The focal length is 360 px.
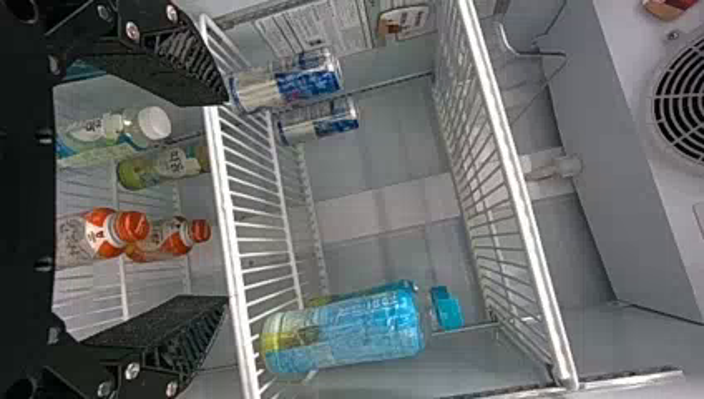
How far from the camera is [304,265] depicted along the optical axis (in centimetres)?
63.5

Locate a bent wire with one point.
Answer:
[532, 54]

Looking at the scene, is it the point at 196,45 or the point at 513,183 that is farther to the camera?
the point at 513,183

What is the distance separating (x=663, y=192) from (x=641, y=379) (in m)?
0.233

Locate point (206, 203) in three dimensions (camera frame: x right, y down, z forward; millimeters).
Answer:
(-308, 12, 734)

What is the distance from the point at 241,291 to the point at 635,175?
1.649 ft

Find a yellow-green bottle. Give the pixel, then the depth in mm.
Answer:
(161,167), 584 mm

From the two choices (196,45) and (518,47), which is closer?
(196,45)

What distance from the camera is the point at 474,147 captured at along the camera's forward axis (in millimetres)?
473

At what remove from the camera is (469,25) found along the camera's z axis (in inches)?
13.70

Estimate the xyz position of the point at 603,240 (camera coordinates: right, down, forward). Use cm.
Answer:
(39.2, 6.7, 57.0)

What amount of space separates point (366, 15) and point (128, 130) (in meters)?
0.337

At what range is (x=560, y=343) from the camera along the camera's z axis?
30.8 cm

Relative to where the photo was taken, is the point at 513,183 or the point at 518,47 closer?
the point at 513,183

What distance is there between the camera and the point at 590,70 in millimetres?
509

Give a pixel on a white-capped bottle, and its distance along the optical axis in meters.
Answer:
(100, 137), 0.440 meters

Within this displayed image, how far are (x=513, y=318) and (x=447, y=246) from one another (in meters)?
0.203

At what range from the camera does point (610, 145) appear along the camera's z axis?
502mm

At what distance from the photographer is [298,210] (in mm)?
670

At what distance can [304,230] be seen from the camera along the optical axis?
672mm
